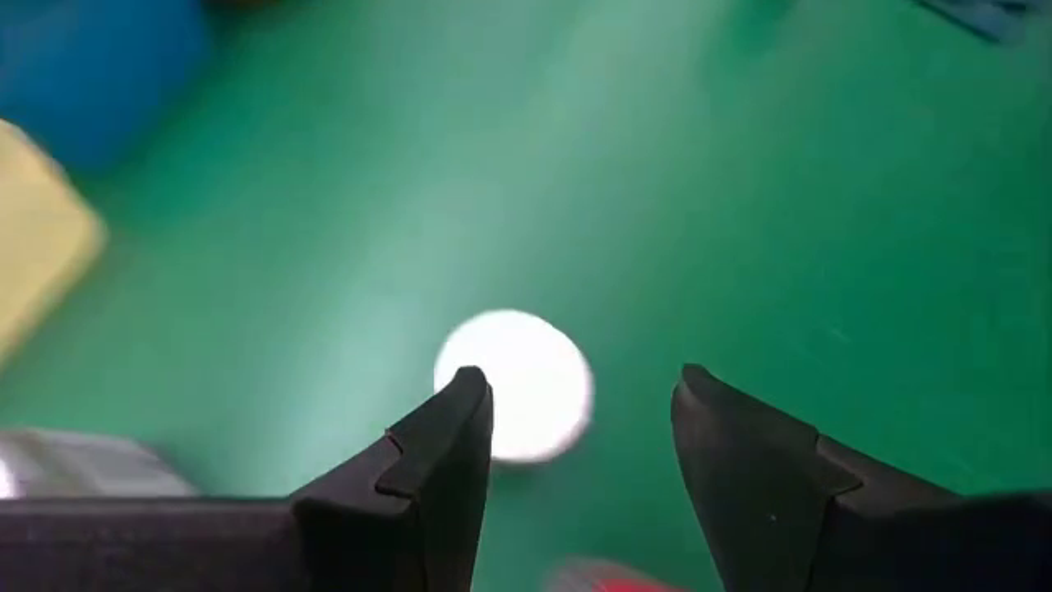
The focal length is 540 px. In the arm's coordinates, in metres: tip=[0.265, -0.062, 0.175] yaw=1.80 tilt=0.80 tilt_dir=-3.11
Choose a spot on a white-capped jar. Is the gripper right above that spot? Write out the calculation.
White-capped jar: at (513, 387)
Where the gripper would land: (524, 445)
Offset right in the picture ≈ -0.004 m
Offset up in the picture ≈ 0.018 m
Picture right, in the arm's axes = (cos(yaw), sin(yaw)) = (cos(1.80), sin(1.80)) = (-0.227, 0.974)
Picture up, in the arm's axes = (-sin(yaw), cos(yaw)) = (-0.974, -0.227)
Move = offset right · picture right + offset up · picture up = -0.004 · (-0.227, 0.974) + 0.018 · (-0.974, -0.227) = (-0.017, -0.008) m
New position = tip + move = (0.265, -0.062) + (-0.017, -0.008) = (0.248, -0.070) m
Length of the move = √((-0.017)² + (-0.008)²) = 0.019 m
Lined up (within 0.02 m)? 0.019 < 0.02, so yes
